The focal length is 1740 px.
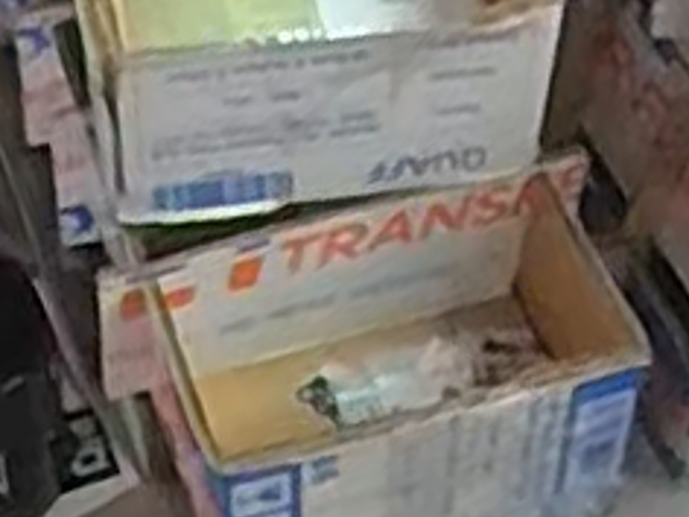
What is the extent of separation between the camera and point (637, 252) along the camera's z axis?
2.340 feet

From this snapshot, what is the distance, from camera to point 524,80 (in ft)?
1.935

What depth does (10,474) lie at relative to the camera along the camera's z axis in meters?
0.671

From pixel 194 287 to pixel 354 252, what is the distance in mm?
61

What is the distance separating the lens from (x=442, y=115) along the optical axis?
0.596 metres

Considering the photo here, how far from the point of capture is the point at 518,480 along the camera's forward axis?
60.8 cm

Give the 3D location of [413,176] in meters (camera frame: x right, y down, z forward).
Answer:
(0.024, -0.029, 0.615)

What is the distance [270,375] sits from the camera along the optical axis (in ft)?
2.174

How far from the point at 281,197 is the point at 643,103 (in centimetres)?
18.1

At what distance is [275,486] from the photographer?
560 millimetres

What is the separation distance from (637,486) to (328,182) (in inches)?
8.32

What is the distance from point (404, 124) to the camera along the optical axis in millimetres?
595

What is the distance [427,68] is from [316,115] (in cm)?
4.0

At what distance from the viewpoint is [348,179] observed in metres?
0.610

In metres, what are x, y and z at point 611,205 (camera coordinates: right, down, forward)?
(0.109, -0.021, 0.713)

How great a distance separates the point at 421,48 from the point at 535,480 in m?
0.158

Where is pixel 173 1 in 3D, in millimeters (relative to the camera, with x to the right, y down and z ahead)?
(-63, -94, 632)
